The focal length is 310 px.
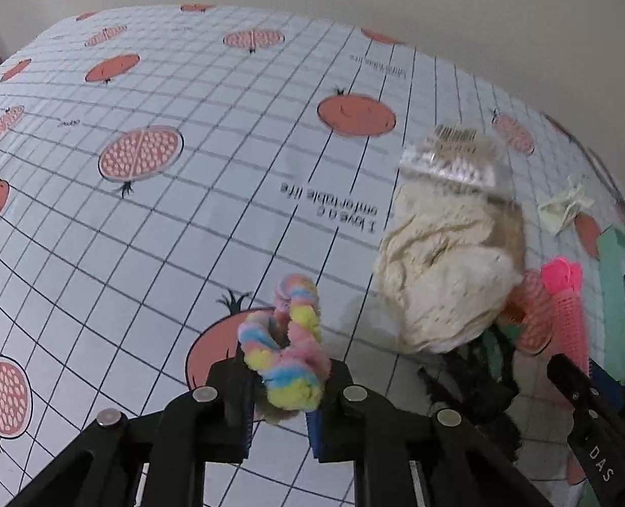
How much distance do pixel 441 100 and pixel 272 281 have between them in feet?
0.88

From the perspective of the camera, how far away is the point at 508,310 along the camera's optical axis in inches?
6.61

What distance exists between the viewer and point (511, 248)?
0.18 meters

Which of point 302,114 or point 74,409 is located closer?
point 74,409

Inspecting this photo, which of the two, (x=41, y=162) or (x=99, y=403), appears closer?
(x=99, y=403)

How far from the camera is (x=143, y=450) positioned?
0.189ft

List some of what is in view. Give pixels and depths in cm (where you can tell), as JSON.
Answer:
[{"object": "pomegranate-print tablecloth", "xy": [123, 262], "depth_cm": 16.6}, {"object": "pastel fuzzy ring", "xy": [286, 343]}]

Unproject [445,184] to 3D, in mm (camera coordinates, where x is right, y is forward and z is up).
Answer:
(90, 192, 46)

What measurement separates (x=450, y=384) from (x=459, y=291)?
7.3cm

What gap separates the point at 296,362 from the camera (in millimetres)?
79

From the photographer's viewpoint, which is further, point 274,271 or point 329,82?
point 329,82

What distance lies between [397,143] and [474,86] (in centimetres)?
20.5

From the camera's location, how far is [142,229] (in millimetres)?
177

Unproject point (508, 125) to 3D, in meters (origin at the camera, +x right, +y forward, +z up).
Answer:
(0.238, 0.293, 0.150)

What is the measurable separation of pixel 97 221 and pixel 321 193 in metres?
0.16

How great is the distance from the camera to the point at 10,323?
13.2 centimetres

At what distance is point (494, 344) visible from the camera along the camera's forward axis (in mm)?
151

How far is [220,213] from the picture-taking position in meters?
0.19
